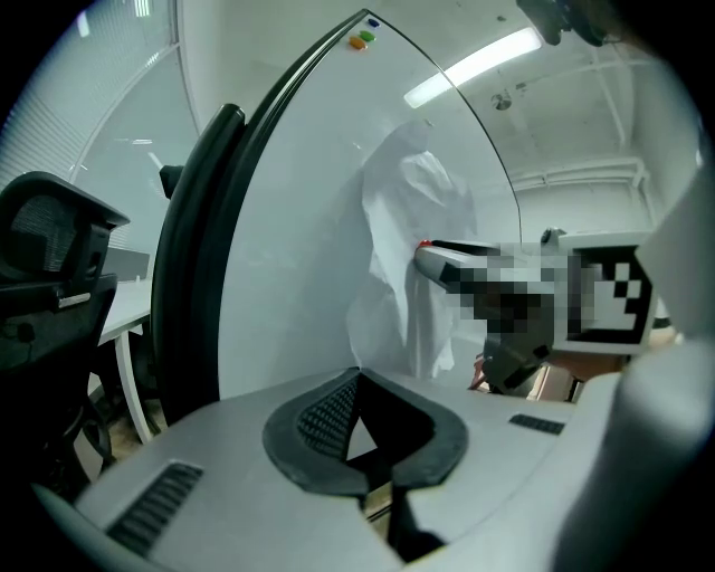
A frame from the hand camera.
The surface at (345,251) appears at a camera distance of 131 millimetres.
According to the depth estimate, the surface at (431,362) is 199 millimetres from the camera.
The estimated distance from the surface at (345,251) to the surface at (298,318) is 62 millimetres.
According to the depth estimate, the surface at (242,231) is 91 millimetres from the camera.
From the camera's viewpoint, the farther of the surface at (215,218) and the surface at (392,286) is the surface at (392,286).
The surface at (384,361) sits 156 millimetres from the camera.
